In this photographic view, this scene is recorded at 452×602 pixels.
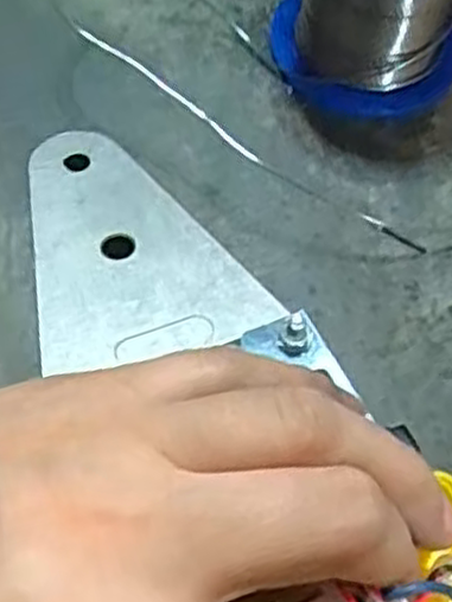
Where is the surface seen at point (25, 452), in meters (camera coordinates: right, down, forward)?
(-0.036, 0.027, 0.150)

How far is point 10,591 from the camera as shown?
13.4 centimetres

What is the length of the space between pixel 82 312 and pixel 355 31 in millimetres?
128

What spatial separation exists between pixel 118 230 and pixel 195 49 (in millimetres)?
92

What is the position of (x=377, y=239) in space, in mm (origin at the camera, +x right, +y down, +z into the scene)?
(46, -19, 256)

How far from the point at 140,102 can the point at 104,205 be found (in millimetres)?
53

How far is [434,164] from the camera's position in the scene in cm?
27.0

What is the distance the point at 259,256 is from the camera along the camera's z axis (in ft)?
0.833

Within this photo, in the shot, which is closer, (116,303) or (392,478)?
(392,478)

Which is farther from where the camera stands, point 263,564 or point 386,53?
point 386,53

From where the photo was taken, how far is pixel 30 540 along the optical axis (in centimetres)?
13.9

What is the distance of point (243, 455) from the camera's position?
153mm

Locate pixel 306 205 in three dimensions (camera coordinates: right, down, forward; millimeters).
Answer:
(25, -30, 261)

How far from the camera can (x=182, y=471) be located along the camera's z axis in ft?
0.493

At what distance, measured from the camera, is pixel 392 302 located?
0.246 meters

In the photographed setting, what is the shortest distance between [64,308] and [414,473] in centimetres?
10.0

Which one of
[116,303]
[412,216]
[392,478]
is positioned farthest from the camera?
[412,216]

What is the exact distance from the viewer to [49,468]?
0.147 m

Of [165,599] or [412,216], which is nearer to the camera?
[165,599]

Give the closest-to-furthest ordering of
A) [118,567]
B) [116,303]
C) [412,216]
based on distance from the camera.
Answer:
[118,567] → [116,303] → [412,216]

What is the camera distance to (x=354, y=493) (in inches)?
5.90

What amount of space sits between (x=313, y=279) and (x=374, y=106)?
6.9 cm

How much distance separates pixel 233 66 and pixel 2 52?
0.079 m
